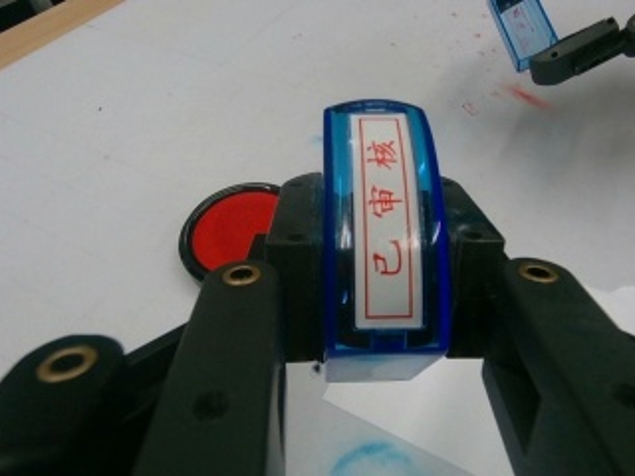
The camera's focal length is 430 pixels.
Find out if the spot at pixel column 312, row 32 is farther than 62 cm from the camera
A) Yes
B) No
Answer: B)
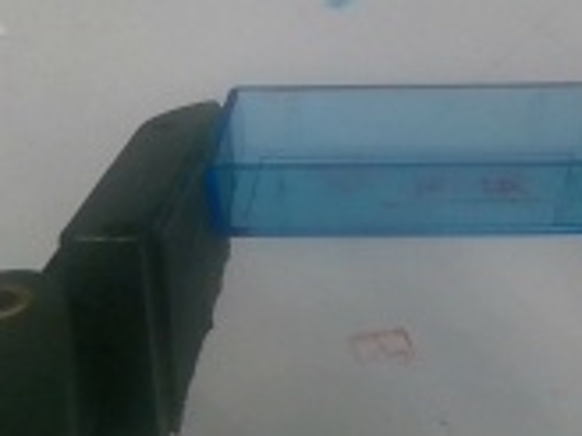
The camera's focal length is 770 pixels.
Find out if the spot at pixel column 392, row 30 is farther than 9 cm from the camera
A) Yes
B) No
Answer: A)
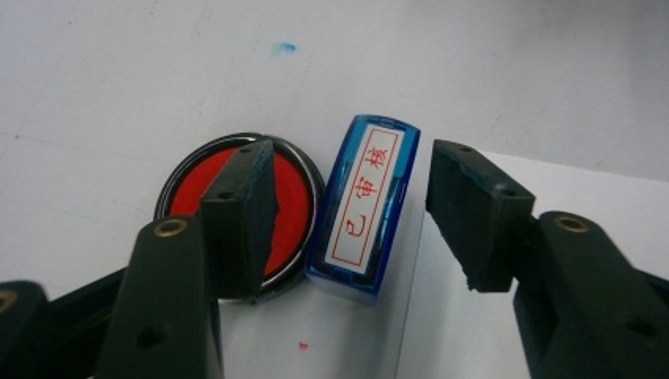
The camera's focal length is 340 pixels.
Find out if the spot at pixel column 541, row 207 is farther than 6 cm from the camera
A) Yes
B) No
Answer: A)
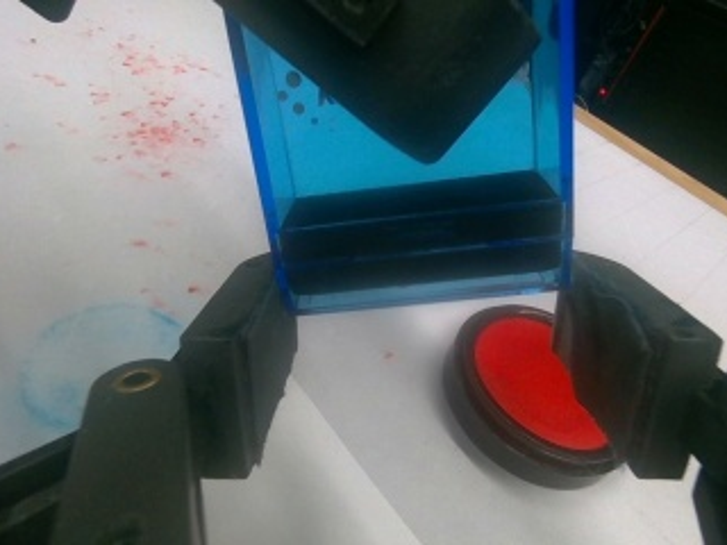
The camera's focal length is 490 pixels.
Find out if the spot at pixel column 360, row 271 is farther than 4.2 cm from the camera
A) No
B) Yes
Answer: B)
